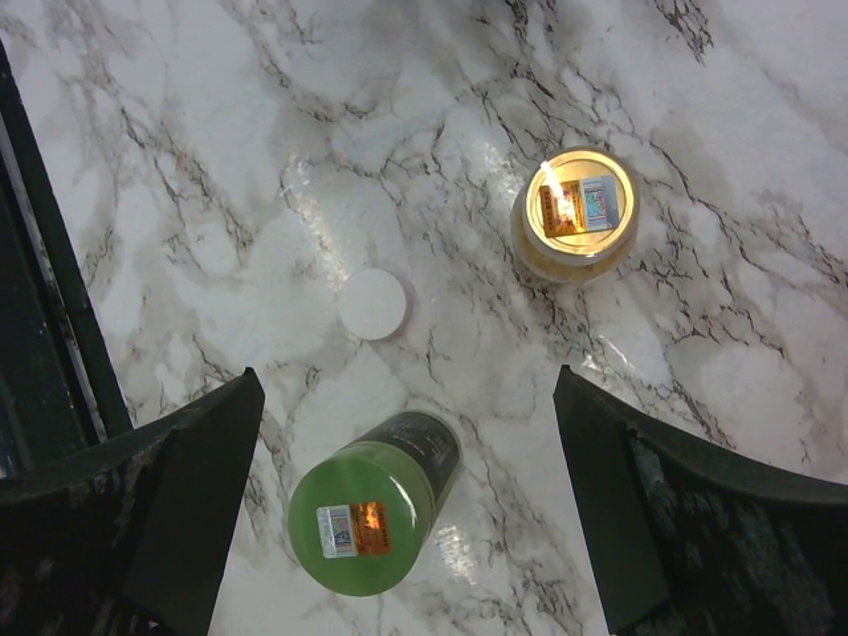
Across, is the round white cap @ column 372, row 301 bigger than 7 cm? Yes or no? no
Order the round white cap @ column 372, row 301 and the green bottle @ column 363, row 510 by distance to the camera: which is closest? the green bottle
